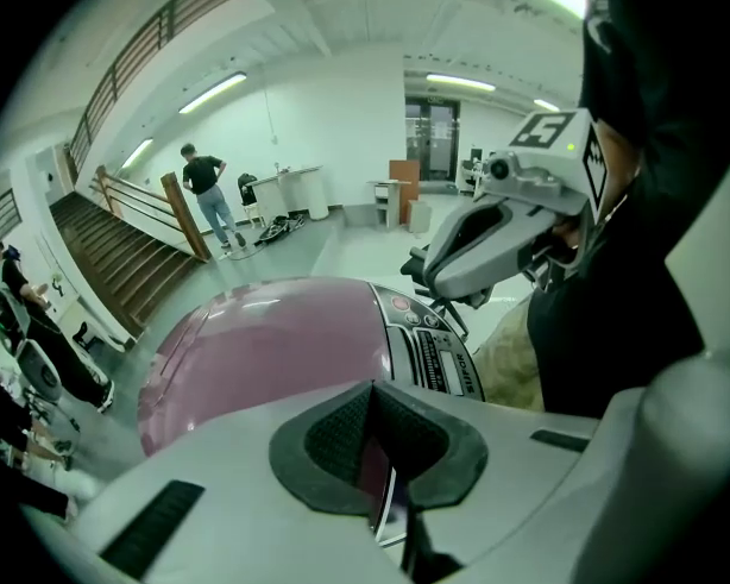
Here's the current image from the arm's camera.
**distance from camera to the spot at pixel (x=201, y=296)? Roughly is fine.**
Roughly 1.4 m.

**What distance separates the spot at pixel (x=463, y=176) from the camera? Roughly is fine.**
Roughly 4.2 m.

**Measure how far the spot at pixel (x=392, y=242) and the spot at pixel (x=263, y=272) are from each other. Roughly is fine.**
Roughly 1.7 m.

**Tell me which of the spot at pixel (x=398, y=225) and the spot at pixel (x=392, y=242) sits nearer to the lens.**
The spot at pixel (x=392, y=242).

**How far is the spot at pixel (x=461, y=257) to the spot at pixel (x=201, y=296)? Roughly is fine.**
Roughly 2.2 m.

